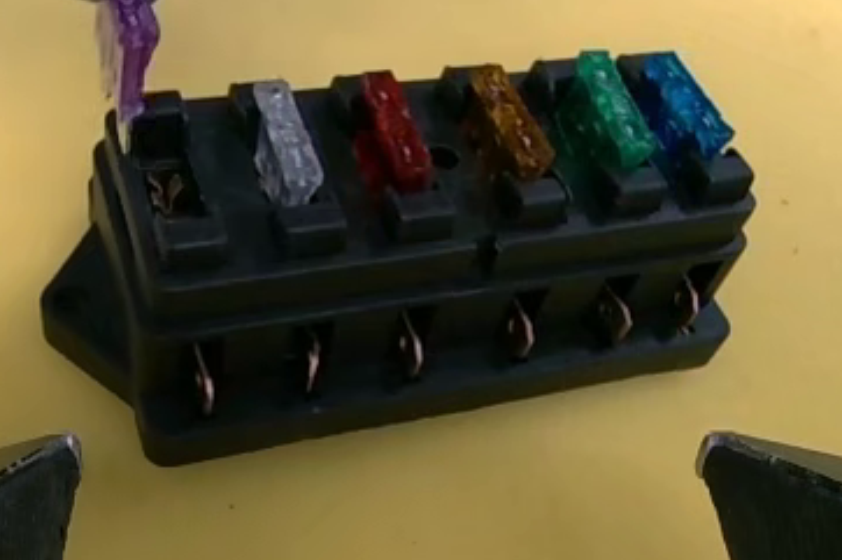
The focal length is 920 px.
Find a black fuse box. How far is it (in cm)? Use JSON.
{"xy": [254, 324], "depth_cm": 12.1}
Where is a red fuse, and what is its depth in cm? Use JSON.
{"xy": [394, 138], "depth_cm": 12.7}
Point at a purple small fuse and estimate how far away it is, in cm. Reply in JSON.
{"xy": [126, 10], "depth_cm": 11.9}
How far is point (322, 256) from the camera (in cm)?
12.0
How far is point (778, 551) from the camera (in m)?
0.088
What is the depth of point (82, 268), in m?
0.139
